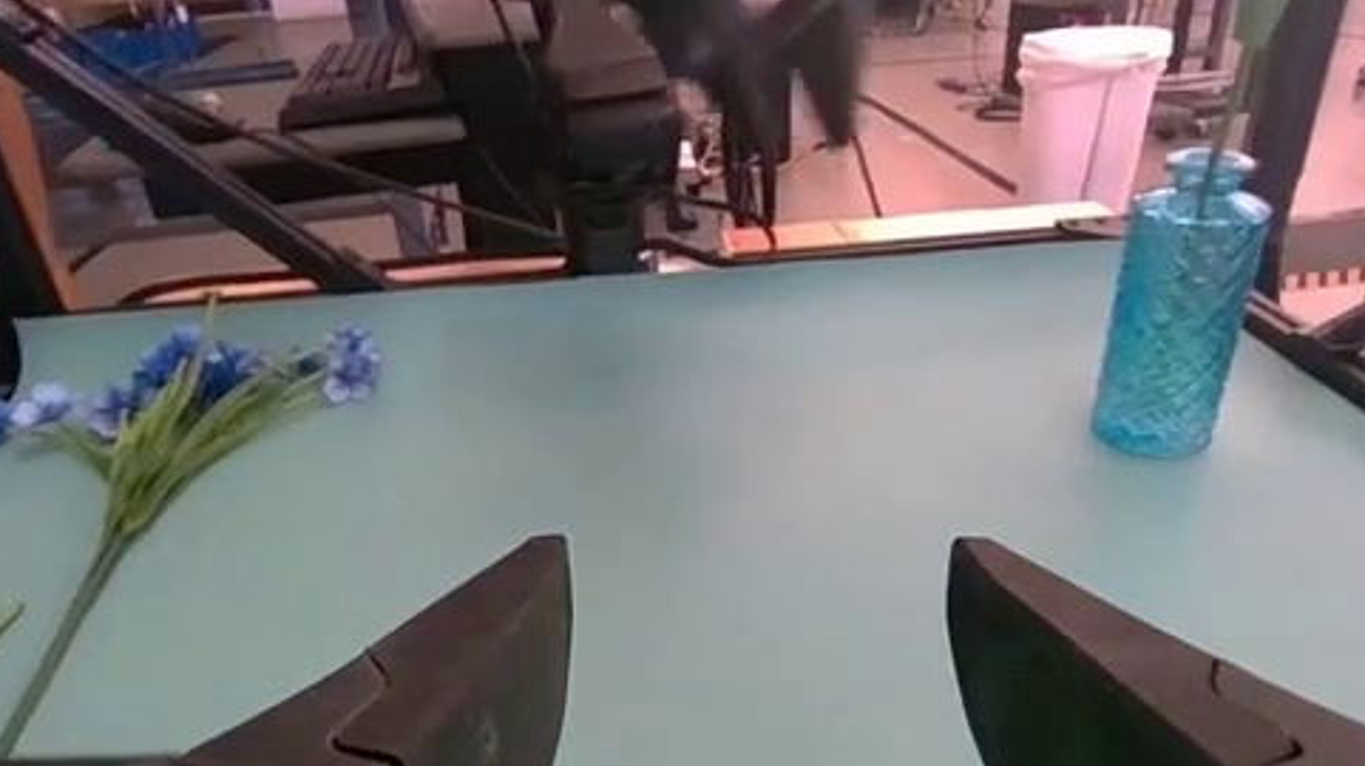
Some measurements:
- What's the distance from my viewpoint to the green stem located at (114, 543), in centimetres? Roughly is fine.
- 41 cm
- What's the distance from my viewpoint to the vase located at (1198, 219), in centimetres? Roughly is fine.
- 38 cm
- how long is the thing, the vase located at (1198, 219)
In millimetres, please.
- 129 mm
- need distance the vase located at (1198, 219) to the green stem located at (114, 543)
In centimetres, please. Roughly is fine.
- 49 cm
